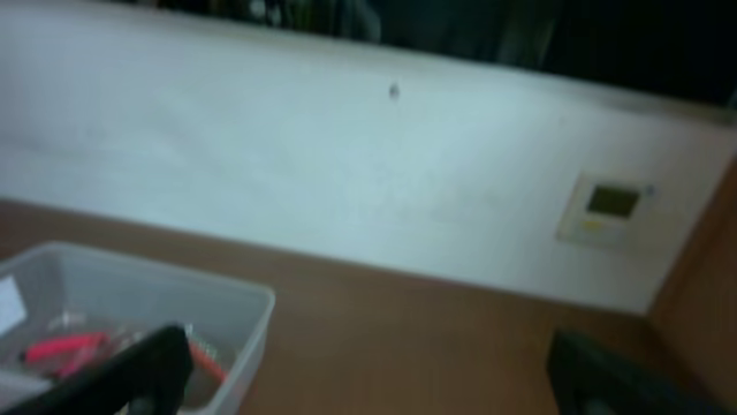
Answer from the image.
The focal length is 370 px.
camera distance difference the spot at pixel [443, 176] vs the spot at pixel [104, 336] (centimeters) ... 18.6
